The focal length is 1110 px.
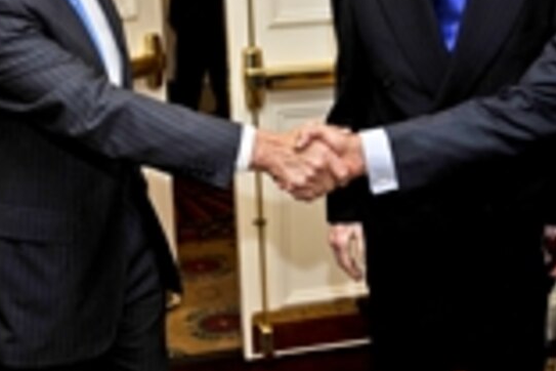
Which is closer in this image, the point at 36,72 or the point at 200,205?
the point at 36,72

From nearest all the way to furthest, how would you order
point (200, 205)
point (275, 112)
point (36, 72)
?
point (36, 72)
point (275, 112)
point (200, 205)

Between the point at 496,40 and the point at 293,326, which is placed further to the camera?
the point at 293,326

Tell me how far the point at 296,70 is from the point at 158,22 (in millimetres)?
540

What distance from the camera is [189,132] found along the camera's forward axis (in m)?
2.08

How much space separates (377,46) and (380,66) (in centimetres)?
4

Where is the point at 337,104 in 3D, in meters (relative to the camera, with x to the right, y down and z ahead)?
(0.13, -0.18, 2.45)

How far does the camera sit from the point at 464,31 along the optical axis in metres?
2.22

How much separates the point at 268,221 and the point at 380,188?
1.60 meters

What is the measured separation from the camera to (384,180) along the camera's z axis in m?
2.26

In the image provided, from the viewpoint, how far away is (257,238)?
12.7ft

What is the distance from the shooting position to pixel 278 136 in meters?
2.30

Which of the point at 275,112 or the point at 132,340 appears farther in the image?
the point at 275,112

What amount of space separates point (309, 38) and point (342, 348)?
1.11 metres

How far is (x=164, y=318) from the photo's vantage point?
2332mm

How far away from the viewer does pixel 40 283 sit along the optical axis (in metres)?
2.02

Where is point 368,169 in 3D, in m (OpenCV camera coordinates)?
(0.18, -0.03, 2.26)

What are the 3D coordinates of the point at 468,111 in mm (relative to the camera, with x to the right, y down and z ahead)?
(379, -147, 2197)

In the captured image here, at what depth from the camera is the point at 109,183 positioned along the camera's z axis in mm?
2083

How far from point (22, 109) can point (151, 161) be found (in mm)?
249

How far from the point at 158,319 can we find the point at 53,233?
1.20ft

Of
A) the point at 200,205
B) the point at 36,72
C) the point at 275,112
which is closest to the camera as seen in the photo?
the point at 36,72

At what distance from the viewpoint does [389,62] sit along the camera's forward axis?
2289 millimetres
